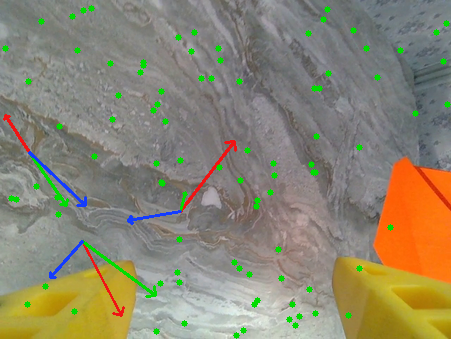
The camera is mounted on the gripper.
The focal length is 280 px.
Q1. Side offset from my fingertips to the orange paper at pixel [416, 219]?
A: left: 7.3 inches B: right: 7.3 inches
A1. B

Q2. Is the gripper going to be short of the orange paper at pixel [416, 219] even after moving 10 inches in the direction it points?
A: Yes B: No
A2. B

